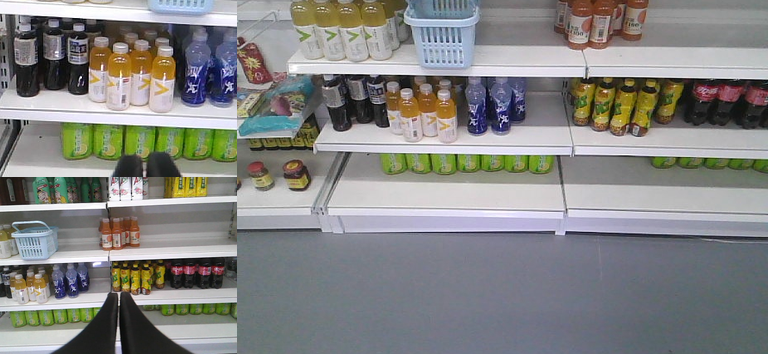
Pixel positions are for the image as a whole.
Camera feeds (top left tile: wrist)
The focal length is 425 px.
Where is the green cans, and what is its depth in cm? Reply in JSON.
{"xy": [168, 144], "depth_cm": 138.6}
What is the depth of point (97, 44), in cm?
116.3
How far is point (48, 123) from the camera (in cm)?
146.9
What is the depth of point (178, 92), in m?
1.295
